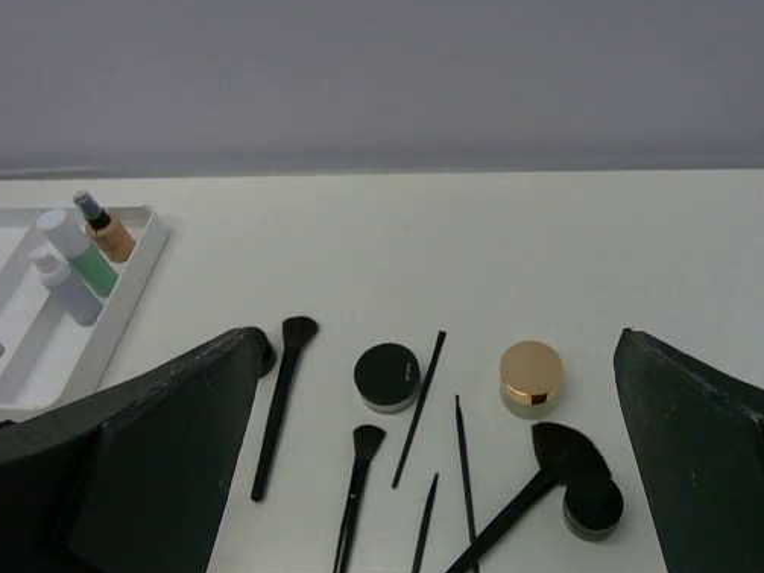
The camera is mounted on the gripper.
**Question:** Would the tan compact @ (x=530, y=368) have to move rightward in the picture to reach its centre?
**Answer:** no

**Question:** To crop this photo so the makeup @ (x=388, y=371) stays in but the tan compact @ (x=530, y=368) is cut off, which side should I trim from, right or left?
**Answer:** right

